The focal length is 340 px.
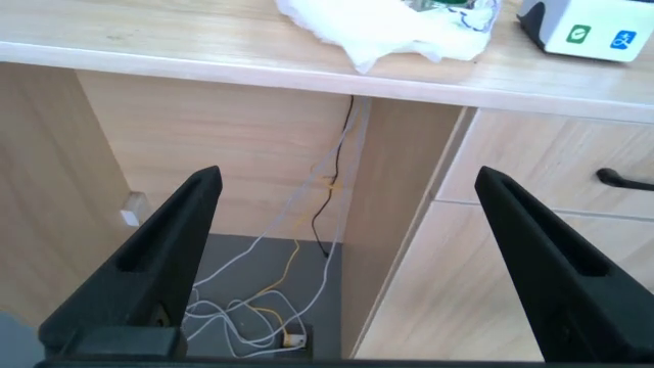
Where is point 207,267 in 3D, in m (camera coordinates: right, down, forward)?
(-0.443, 0.284, 1.252)

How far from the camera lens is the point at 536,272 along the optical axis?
9.8cm

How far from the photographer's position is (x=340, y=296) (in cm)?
121.3

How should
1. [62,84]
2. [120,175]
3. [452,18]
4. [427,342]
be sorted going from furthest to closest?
[120,175]
[62,84]
[427,342]
[452,18]

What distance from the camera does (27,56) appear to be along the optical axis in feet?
0.93

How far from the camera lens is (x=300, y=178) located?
1.11 metres

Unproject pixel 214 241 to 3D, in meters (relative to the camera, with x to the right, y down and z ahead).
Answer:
(-0.444, 0.201, 1.323)

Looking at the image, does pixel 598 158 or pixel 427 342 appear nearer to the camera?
pixel 598 158

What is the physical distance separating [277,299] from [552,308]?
1.18 m

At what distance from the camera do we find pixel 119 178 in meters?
1.10

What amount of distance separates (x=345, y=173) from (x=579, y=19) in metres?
0.76

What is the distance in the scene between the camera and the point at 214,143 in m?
1.02

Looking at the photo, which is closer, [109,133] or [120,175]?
[109,133]

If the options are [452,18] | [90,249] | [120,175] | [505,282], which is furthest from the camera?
[120,175]

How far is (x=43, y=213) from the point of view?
0.81 metres

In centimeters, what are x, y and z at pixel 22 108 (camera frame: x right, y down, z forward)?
(-66.8, -18.0, 73.7)

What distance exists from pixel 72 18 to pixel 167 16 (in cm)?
8.7

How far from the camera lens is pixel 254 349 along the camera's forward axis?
3.568 feet

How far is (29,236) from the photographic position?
0.78 metres

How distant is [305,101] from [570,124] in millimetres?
673

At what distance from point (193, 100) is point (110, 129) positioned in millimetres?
298

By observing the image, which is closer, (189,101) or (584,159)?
(584,159)

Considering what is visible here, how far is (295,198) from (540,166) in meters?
0.89
